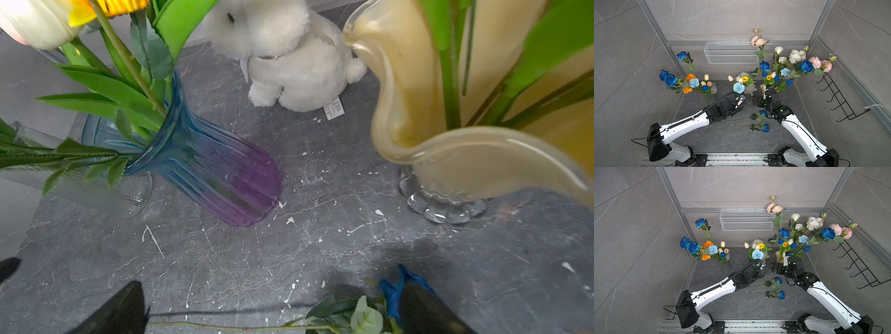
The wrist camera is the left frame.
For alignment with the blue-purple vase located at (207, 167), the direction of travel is left.
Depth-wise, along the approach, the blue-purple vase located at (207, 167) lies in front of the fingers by 15.8 cm.
